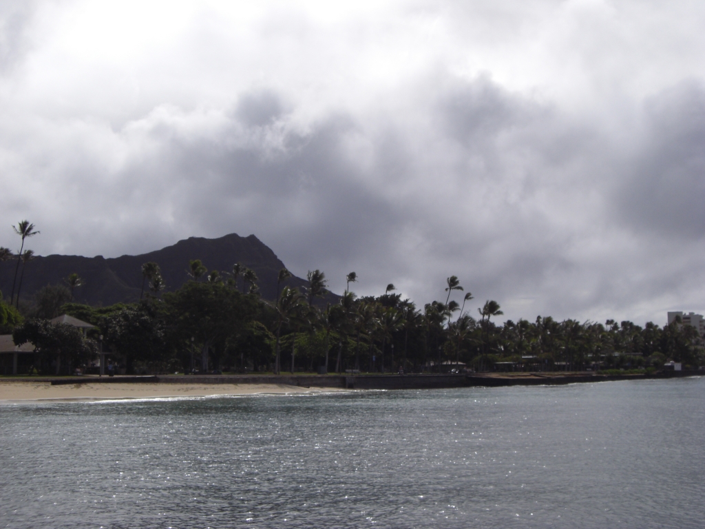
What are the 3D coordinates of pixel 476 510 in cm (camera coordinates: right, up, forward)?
(345, -685, 1794)

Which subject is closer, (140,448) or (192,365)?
(140,448)

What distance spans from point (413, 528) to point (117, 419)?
2629cm

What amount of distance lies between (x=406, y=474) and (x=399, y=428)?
13.9 meters

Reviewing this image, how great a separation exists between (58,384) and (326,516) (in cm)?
4400

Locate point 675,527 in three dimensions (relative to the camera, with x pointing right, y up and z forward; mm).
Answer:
(8422, -6844, 16750)

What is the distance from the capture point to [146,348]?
67.4 meters

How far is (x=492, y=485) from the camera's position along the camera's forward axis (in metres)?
21.1

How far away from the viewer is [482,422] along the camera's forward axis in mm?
40031

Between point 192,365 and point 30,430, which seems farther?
point 192,365

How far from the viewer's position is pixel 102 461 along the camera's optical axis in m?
24.2

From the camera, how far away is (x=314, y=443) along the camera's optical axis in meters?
30.1

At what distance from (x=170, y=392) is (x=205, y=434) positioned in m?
25.8

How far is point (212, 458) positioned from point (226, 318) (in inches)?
1950

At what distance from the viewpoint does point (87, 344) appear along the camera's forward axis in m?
65.1

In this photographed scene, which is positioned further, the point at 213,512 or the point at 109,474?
the point at 109,474

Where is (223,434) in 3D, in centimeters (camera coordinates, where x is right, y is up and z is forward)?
(-648, -856, 3228)

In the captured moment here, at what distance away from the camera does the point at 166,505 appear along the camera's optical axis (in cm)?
1808

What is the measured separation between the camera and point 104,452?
26031mm

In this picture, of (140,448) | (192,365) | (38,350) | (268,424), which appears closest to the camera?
(140,448)

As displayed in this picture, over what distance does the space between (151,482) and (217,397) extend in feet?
118

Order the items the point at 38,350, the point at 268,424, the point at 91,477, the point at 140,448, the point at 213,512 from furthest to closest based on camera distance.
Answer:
the point at 38,350
the point at 268,424
the point at 140,448
the point at 91,477
the point at 213,512

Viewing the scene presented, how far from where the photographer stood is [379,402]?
187 feet
